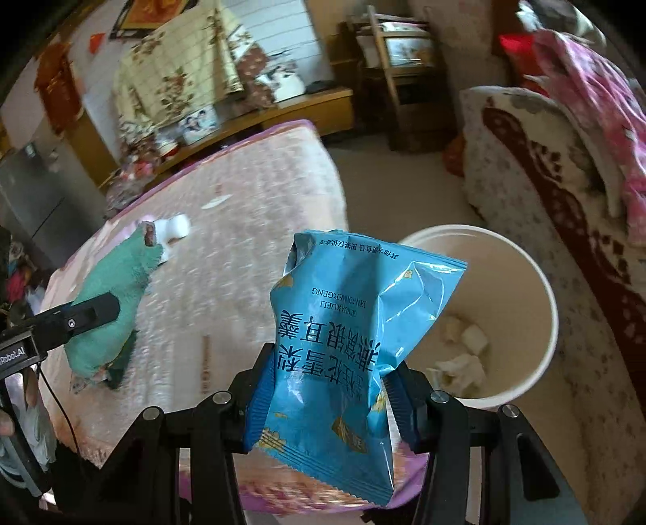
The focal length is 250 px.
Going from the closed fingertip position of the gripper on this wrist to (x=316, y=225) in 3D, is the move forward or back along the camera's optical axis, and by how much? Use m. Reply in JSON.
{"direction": "forward", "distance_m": 0.156}

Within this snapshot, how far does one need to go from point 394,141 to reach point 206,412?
1.50m

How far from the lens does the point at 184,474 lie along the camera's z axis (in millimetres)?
143

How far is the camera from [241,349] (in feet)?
0.69

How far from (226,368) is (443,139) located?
1475 mm

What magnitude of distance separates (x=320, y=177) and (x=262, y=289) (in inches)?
8.98

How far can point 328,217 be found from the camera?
30.0 centimetres

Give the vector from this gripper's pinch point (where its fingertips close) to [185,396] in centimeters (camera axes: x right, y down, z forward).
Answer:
(-13.4, 6.7, 6.4)

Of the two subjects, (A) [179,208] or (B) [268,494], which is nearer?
(B) [268,494]

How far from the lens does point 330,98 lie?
109.7 cm

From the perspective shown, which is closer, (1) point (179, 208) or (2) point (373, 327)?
(2) point (373, 327)

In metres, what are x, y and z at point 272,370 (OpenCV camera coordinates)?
(-0.022, 0.035, 0.099)

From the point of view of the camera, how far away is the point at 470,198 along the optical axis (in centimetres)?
79.7

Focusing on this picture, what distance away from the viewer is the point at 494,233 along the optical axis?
12.10 inches

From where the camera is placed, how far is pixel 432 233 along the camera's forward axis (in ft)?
1.12

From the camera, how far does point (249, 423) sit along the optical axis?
0.227 ft

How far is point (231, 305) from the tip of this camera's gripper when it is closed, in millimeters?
154

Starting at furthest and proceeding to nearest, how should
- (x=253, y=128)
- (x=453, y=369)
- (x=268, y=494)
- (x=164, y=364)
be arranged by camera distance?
(x=253, y=128) → (x=453, y=369) → (x=164, y=364) → (x=268, y=494)

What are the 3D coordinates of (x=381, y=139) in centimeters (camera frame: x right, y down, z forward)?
(37.0, -97.3, 140.3)

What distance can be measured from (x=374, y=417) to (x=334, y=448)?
0.02 m

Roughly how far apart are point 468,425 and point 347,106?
5.006 feet

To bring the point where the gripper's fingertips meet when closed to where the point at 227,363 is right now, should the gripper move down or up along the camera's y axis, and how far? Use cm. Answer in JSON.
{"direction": "down", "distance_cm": 3.2}

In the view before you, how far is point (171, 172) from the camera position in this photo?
4.163ft

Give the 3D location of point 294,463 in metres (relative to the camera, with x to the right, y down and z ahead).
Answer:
(-0.013, 0.073, 0.084)

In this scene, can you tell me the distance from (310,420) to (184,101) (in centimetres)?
181.4

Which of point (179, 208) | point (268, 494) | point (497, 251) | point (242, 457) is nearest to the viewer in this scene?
point (268, 494)
